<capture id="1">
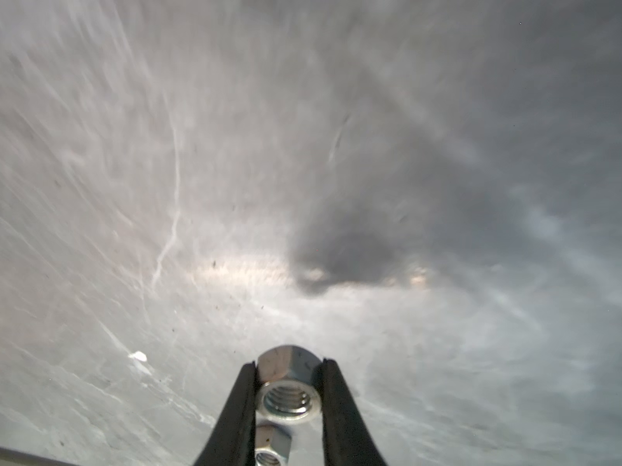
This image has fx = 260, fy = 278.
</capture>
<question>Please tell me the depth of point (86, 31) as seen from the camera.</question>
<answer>9.8 cm</answer>
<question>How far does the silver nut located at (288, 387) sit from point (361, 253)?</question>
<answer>5.8 cm</answer>
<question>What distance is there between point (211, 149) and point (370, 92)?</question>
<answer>6.7 cm</answer>
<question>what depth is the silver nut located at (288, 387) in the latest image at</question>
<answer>9.5 cm</answer>
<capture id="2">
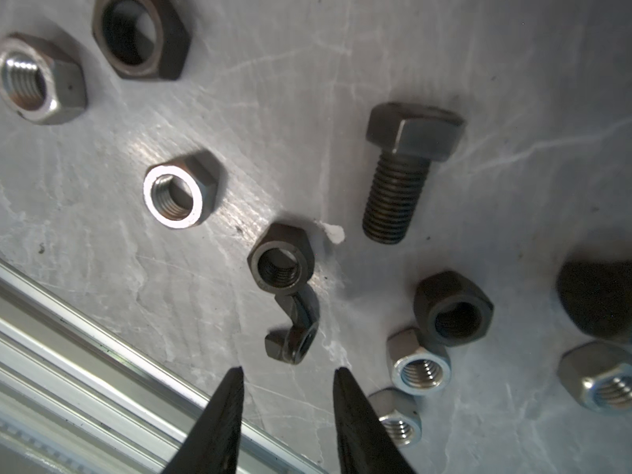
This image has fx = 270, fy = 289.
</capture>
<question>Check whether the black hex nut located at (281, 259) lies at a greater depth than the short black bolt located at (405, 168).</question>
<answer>Yes</answer>
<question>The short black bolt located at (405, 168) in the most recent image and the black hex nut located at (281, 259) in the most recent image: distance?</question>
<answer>5.8 cm</answer>
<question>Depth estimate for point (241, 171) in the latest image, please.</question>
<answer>10.0 cm</answer>
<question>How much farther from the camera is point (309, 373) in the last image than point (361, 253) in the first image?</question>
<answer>2.3 cm</answer>
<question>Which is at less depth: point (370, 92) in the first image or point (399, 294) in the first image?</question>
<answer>Point (370, 92) in the first image</answer>
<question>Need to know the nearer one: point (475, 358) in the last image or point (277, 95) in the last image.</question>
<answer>Point (277, 95) in the last image</answer>
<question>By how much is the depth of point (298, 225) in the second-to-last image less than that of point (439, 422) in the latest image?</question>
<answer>3.2 cm</answer>
